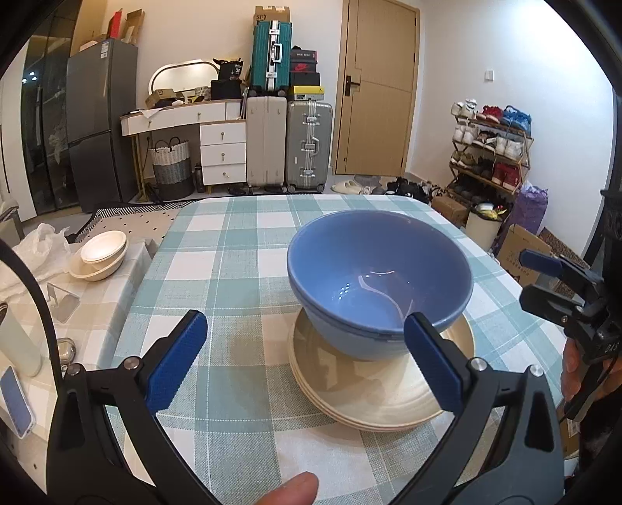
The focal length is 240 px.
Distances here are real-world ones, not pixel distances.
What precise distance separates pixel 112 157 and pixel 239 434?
1997 millimetres

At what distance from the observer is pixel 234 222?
1.591ft

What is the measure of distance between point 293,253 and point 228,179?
5.639ft

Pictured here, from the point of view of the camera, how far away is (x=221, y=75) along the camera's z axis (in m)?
1.352

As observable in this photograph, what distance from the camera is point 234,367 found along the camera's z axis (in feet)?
0.698

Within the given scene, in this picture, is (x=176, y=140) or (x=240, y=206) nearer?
(x=240, y=206)

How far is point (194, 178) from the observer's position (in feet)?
5.853

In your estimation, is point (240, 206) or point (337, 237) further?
point (240, 206)

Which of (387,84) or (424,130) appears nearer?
(387,84)

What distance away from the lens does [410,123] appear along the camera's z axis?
2299mm

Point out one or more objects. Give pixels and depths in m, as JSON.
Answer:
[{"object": "checked table", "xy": [233, 272], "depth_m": 0.346}]

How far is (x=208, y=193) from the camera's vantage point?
1779 mm

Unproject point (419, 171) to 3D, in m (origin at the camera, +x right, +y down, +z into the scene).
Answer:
(1.312, -0.806, 2.425)

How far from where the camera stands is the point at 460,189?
1.621 meters

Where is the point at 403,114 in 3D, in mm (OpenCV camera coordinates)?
(1100, -1434, 2228)

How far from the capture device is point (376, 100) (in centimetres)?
209.8

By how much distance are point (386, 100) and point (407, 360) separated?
8.574 ft

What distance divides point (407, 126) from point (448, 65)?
920 mm
